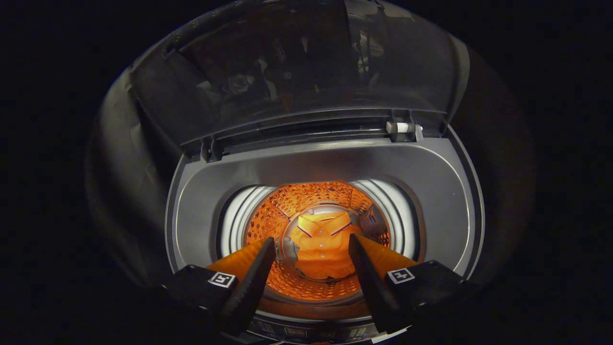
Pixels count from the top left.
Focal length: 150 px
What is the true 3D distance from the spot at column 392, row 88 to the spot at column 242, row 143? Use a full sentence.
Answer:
Measured point to point, the spot at column 392, row 88 and the spot at column 242, row 143 are 8.1 in apart.
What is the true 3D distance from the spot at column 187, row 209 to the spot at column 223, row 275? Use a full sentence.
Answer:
Measured point to point, the spot at column 187, row 209 and the spot at column 223, row 275 are 5.9 in apart.
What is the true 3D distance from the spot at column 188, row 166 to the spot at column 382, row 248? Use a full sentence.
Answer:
Measured point to point, the spot at column 188, row 166 and the spot at column 382, row 248 are 10.7 in apart.
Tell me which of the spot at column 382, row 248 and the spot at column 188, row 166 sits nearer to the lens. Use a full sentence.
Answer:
When the spot at column 382, row 248 and the spot at column 188, row 166 are compared by distance to the camera, the closer is the spot at column 382, row 248.
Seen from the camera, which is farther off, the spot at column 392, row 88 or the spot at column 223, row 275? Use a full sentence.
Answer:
From the camera's viewpoint, the farther of the spot at column 392, row 88 and the spot at column 223, row 275 is the spot at column 392, row 88.
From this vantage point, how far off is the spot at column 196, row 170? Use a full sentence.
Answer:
The scene depth at the spot at column 196, row 170 is 6.8 in.
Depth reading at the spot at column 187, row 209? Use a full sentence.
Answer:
From the look of it, the spot at column 187, row 209 is 6.2 in from the camera.
